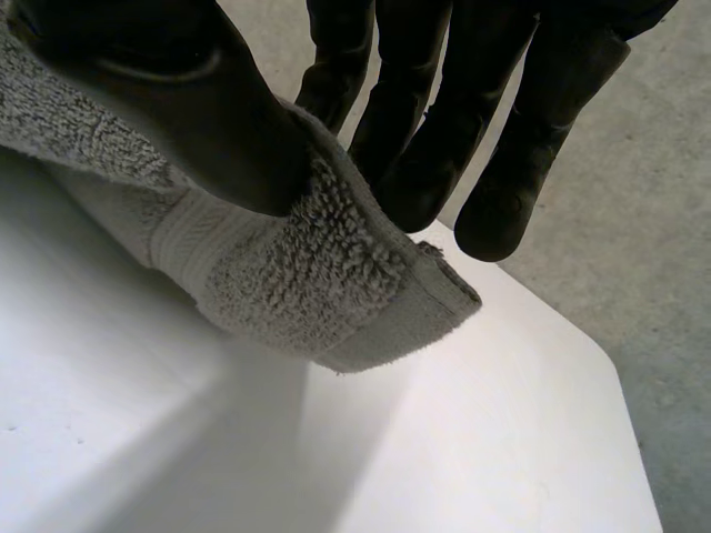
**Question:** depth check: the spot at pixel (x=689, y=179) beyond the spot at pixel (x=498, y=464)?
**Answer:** Yes

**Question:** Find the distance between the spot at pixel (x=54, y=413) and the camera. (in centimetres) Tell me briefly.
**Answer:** Roughly 18.1 cm.

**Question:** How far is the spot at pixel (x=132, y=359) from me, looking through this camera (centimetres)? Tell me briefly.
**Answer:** Estimated at 22.0 cm.

